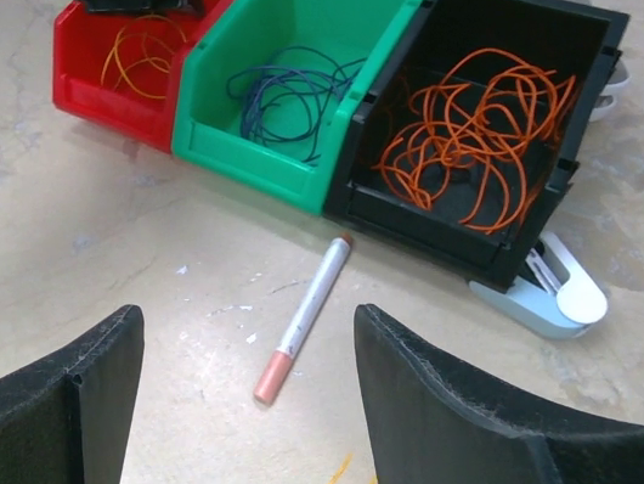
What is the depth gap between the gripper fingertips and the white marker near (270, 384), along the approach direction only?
5.9 centimeters

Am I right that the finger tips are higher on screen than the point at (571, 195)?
No

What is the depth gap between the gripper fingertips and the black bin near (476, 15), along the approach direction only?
27.1 centimeters

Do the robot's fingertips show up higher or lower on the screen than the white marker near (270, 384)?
Higher

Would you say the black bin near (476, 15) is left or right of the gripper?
Right

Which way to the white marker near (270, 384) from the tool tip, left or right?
Right

